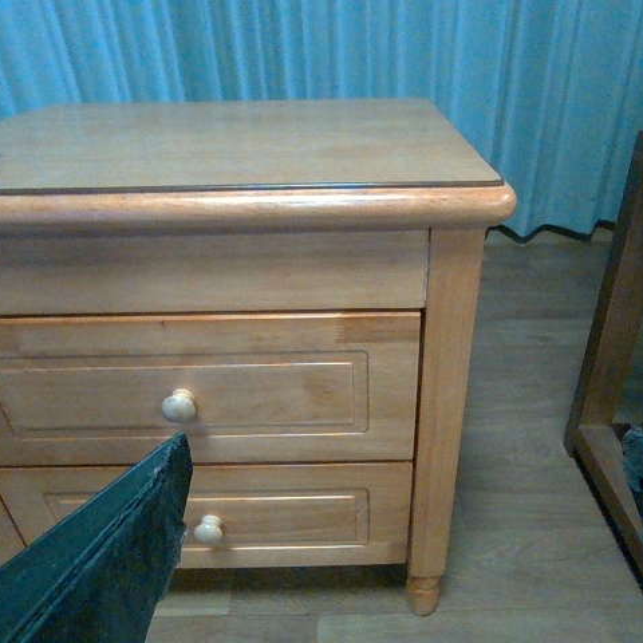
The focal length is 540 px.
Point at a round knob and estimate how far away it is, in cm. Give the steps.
Pixel: (177, 407)
Edges: (179, 389), (179, 422)
Size in pixels = 422 - 389 = 33 px
Physical size ~ 2.6 cm
Depth = focal length * physical size / size in pixels = 540 * 2.6 / 33 = 42.5 cm
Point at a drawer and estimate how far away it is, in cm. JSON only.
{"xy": [288, 387], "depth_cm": 41.5}
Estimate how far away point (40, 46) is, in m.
1.165
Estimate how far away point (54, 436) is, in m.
0.437
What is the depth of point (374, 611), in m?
0.605
